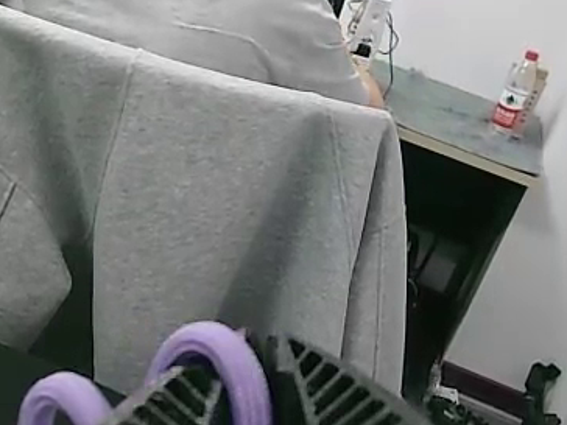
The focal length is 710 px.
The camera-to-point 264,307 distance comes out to 0.78 m.
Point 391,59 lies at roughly 1.99 m from the camera.
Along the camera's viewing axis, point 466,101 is 1.92 m out.
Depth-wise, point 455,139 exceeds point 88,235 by 0.90 m.
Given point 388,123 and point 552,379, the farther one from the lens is point 552,379.
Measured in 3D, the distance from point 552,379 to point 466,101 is 0.77 m.
